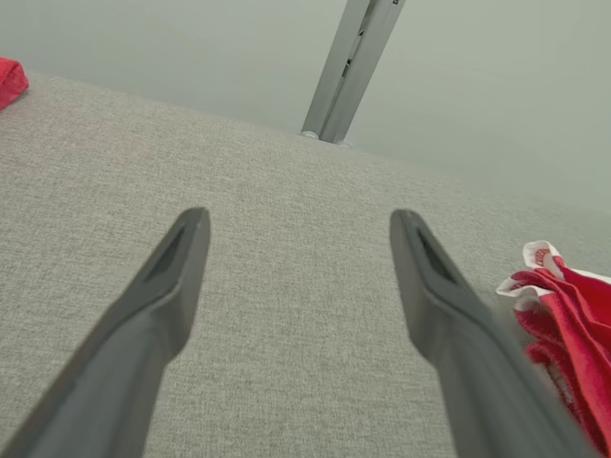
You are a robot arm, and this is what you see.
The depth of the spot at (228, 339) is 20.8 cm.
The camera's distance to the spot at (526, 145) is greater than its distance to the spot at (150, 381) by 73.0 cm.
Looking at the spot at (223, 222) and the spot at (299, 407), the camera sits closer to the spot at (299, 407).
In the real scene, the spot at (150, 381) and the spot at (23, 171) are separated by 22.8 cm, point to point.
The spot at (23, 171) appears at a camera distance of 24.6 cm.
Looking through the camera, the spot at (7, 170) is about 24.3 cm away.
